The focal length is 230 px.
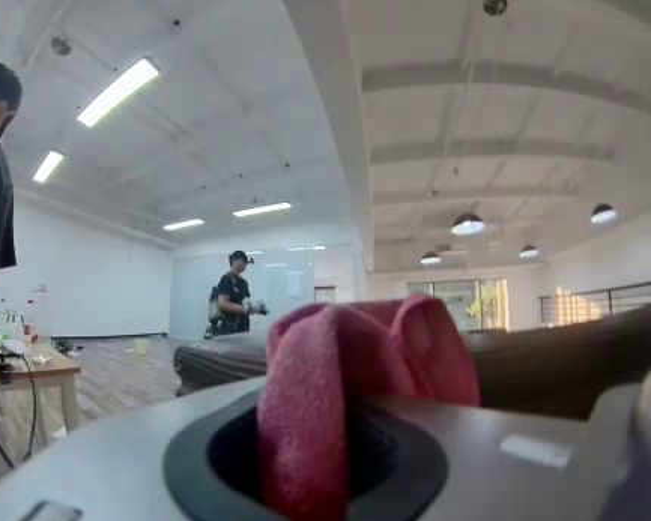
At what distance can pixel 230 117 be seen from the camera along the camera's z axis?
284.5cm

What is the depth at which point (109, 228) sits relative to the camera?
12.757 ft

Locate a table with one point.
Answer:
[21,376]

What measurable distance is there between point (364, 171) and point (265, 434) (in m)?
1.98

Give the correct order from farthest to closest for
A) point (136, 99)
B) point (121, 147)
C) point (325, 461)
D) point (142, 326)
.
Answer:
point (142, 326) > point (121, 147) > point (136, 99) > point (325, 461)

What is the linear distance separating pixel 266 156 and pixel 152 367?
4064mm

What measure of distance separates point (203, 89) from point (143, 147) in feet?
5.91

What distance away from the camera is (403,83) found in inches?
93.40

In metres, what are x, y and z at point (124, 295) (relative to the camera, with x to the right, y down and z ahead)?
(-4.894, 0.848, 4.214)

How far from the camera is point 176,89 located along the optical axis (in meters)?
2.14

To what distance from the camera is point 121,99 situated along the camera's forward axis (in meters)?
1.27

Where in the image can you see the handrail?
(621, 293)

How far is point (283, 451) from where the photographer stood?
0.07 m

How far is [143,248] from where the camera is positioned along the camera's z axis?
4.83m

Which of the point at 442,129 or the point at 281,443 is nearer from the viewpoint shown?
the point at 281,443

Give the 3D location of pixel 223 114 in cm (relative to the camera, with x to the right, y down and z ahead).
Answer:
(-142.9, -215.6, 275.5)

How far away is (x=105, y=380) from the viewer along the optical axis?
1.78m

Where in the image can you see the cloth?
(336,409)

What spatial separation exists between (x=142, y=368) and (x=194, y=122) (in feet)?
12.63

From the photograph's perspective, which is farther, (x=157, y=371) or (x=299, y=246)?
(x=299, y=246)
